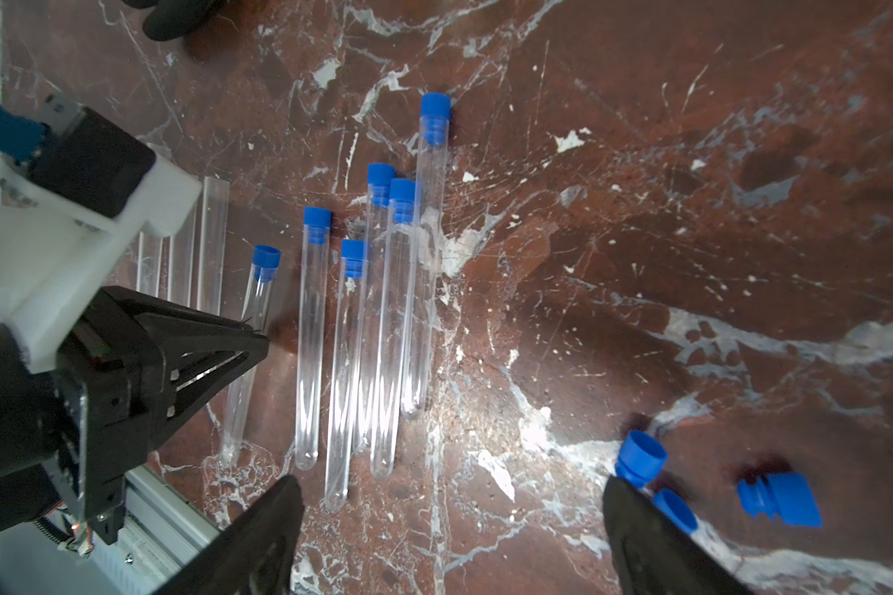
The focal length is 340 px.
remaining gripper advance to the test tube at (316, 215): 14.0 cm
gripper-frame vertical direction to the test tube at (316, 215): up
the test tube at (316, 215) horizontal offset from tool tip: left by 8.2 cm
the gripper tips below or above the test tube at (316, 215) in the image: below
